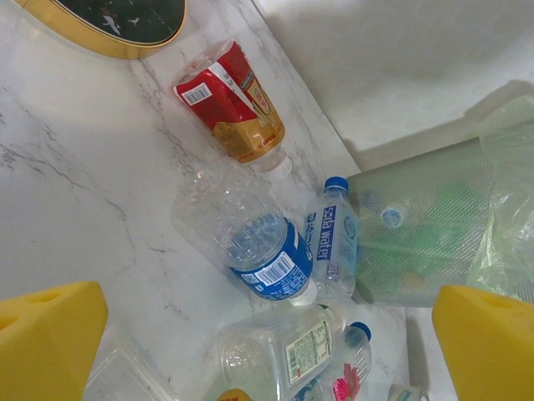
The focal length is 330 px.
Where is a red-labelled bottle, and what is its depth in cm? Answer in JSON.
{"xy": [229, 104], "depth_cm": 26.0}
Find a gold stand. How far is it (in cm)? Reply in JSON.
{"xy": [109, 20], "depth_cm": 21.2}
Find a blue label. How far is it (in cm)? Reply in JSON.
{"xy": [288, 274], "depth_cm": 26.1}
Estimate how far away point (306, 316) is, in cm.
27.9
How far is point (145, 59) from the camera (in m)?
0.257
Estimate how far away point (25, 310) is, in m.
0.074
